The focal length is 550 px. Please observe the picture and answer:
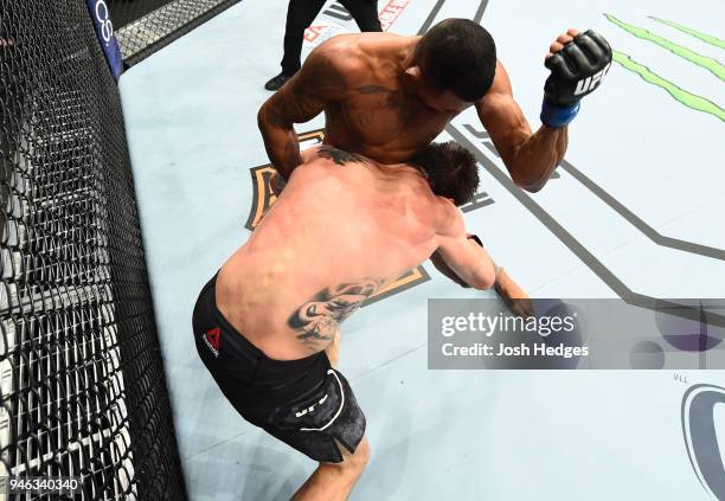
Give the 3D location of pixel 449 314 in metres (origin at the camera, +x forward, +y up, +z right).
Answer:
(2.16, -0.25, 0.34)

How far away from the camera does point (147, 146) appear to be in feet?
9.91

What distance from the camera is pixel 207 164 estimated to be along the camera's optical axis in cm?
288

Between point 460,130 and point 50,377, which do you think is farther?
point 460,130

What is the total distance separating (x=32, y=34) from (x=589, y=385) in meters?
2.30

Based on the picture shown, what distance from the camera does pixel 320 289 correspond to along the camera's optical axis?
123cm

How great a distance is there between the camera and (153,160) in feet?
9.62

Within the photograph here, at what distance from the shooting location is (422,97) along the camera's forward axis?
50.2 inches

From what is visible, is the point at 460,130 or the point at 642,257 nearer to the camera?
the point at 642,257

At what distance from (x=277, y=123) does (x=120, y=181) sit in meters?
1.31

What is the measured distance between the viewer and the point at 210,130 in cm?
309

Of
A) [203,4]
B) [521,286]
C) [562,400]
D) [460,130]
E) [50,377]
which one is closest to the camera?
[50,377]

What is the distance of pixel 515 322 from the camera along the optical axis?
2.14 m

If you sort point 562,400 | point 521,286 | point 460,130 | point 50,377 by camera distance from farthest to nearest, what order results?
point 460,130
point 521,286
point 562,400
point 50,377

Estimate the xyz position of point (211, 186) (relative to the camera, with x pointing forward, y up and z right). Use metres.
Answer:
(2.75, 0.32, -0.76)

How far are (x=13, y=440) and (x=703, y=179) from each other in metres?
2.89

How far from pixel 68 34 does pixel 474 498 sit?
251 centimetres

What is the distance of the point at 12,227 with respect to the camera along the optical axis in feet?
5.82

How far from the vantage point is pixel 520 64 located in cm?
338

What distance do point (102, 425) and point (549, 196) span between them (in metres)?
2.07

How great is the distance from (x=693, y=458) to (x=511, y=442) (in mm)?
559

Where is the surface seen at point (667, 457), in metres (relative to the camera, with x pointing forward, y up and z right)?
(1.73, -0.65, 0.96)

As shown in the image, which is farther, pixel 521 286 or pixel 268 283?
pixel 521 286
